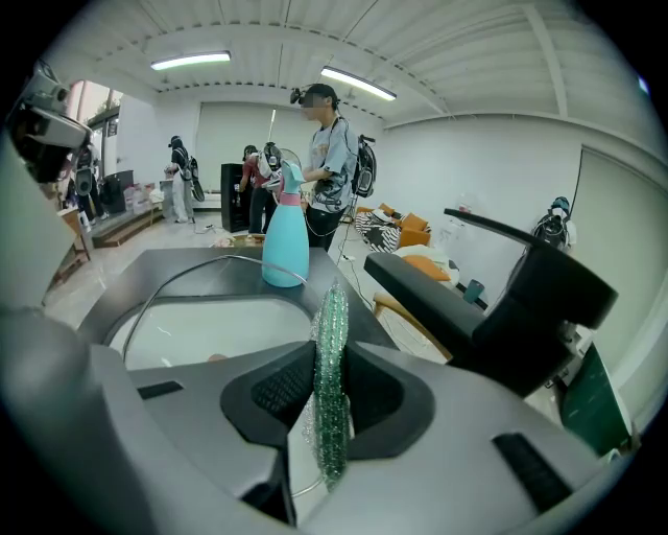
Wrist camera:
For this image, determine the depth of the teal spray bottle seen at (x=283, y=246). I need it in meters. Approximately 0.227 meters.
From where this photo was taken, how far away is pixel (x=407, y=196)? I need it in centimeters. Approximately 292.6 centimeters.
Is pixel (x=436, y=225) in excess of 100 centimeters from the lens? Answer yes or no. Yes.
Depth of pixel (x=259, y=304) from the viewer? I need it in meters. Approximately 0.229 meters.
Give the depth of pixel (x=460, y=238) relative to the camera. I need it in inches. Approximately 72.3 inches.
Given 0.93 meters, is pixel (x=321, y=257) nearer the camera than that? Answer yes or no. Yes.
